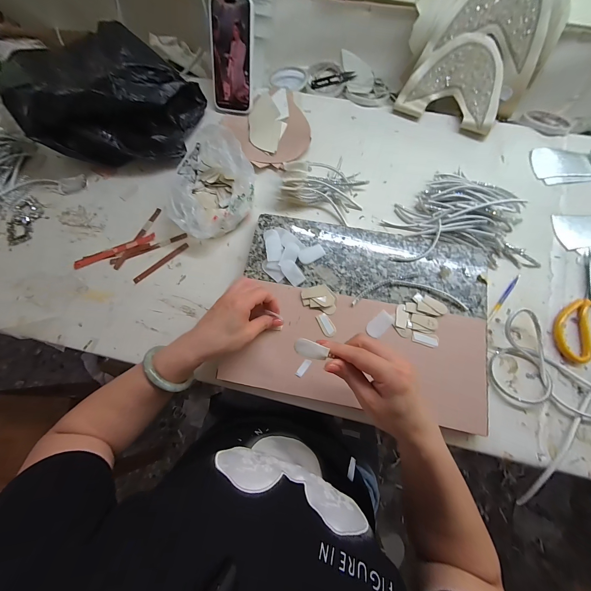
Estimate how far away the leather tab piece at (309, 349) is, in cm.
28.0
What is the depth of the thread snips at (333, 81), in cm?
57.0
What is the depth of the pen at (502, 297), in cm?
41.8
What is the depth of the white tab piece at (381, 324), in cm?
38.9
